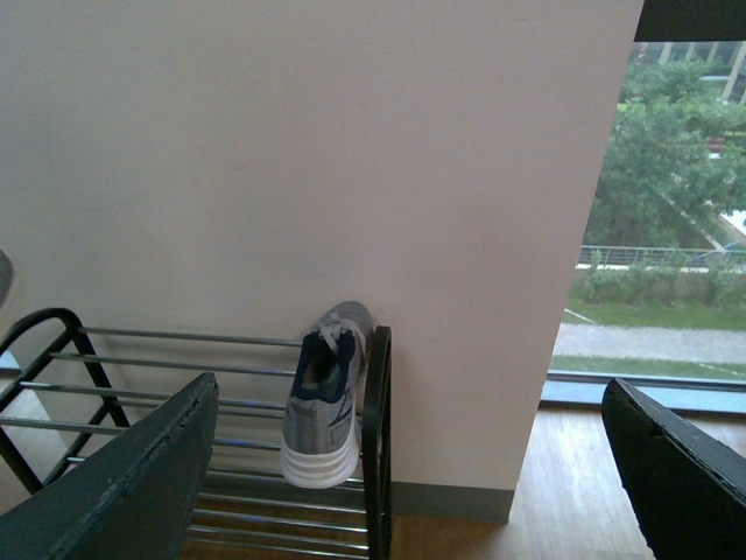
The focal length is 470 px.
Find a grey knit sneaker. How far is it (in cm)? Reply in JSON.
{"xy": [319, 449], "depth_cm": 45.7}
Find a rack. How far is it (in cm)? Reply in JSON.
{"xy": [138, 370], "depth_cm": 71.9}
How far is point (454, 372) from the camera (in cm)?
66.4
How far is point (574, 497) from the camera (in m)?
0.987
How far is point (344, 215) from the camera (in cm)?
55.3
